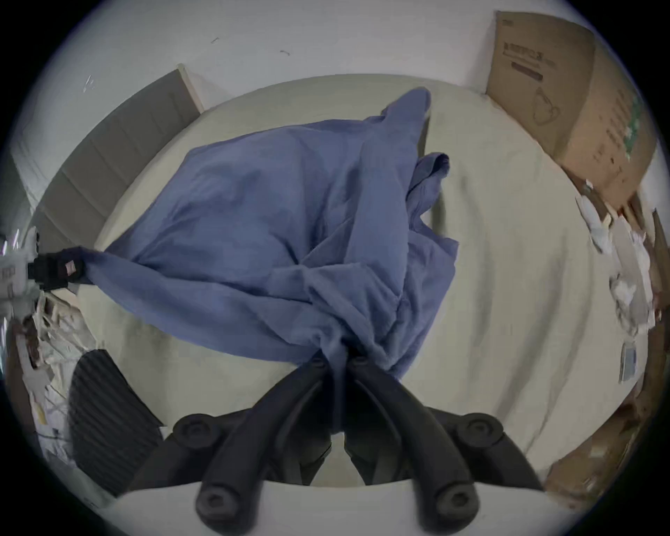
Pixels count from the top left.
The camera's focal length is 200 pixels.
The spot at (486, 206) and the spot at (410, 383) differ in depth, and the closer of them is the spot at (410, 383).
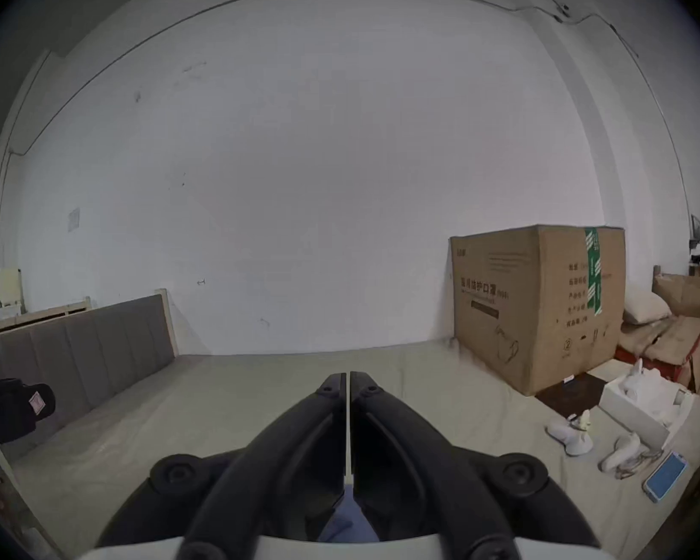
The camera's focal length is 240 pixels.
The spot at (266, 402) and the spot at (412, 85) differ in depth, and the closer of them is the spot at (266, 402).
